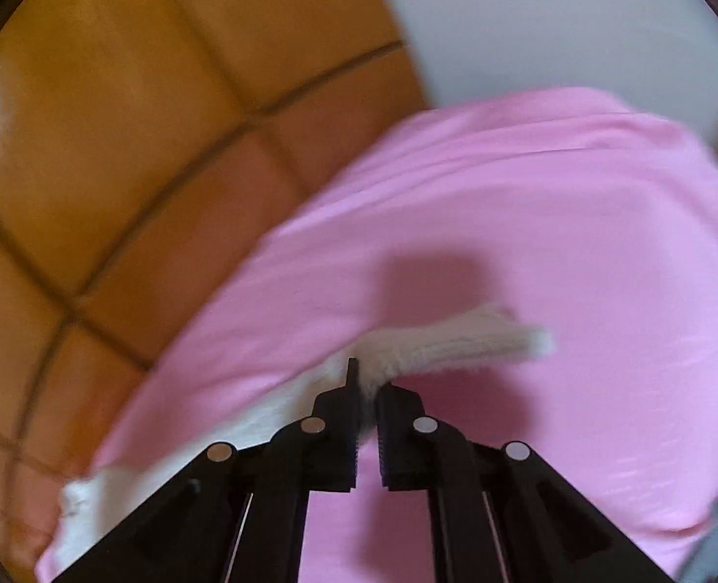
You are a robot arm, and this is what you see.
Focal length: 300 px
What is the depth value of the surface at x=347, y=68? 427 mm
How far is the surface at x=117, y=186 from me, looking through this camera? 297 mm
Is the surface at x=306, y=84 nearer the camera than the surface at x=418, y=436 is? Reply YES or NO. NO
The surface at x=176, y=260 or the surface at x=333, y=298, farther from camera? the surface at x=176, y=260
